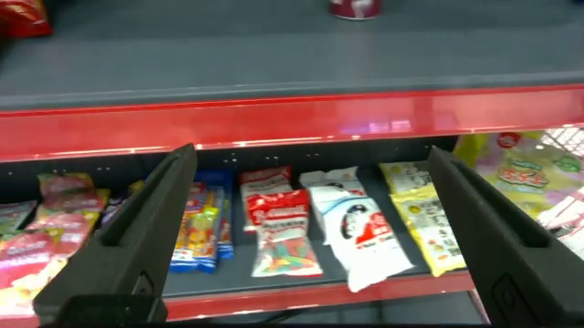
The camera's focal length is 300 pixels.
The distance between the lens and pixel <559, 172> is 0.541 m.
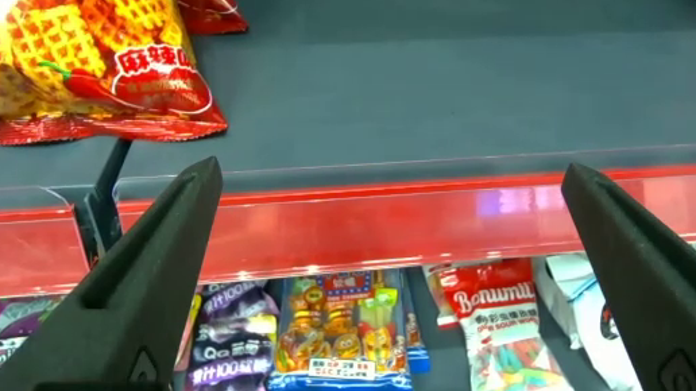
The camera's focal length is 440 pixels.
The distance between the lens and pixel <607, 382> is 0.513 m.
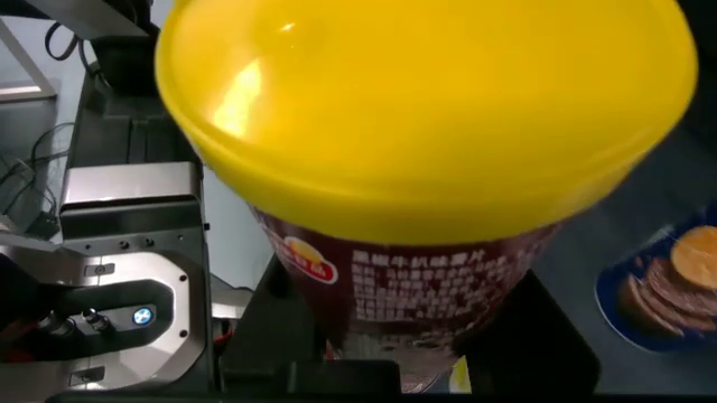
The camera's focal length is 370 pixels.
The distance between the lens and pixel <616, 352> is 0.241 m.
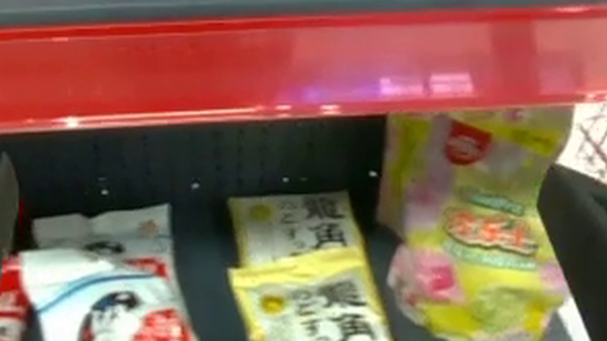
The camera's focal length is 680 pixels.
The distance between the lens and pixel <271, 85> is 0.272 m.
